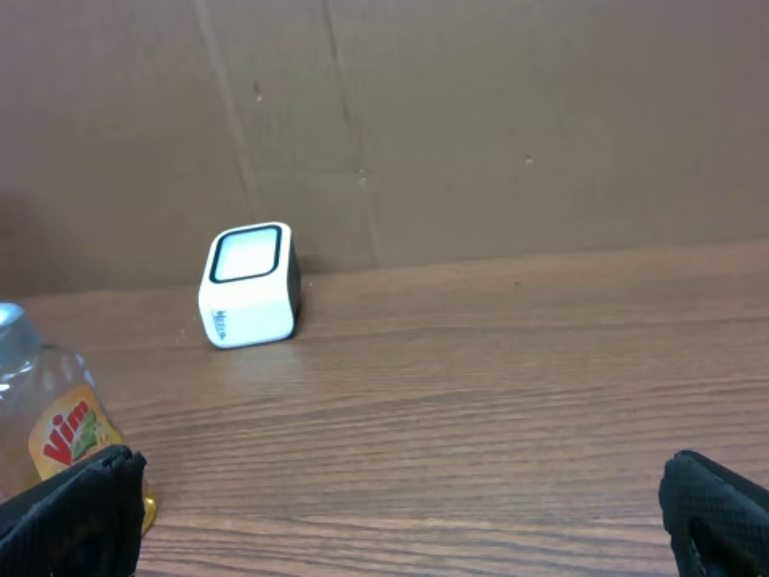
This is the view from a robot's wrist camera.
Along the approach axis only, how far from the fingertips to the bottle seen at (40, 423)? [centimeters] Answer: 14.1 cm
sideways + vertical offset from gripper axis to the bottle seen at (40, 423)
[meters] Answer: left 0.196 m / down 0.105 m
